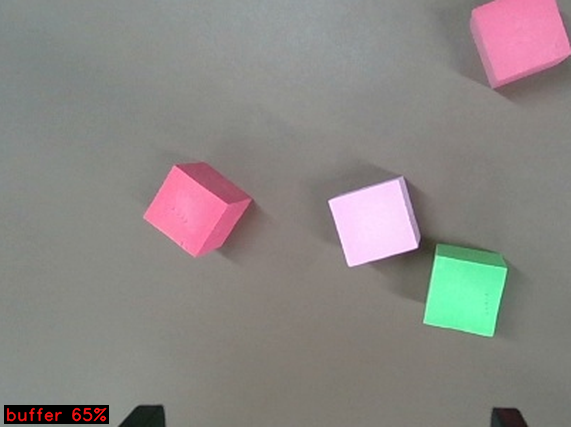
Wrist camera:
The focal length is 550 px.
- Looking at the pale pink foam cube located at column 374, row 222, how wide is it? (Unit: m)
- 0.065 meters.
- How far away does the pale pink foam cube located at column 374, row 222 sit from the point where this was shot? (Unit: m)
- 0.464 meters.
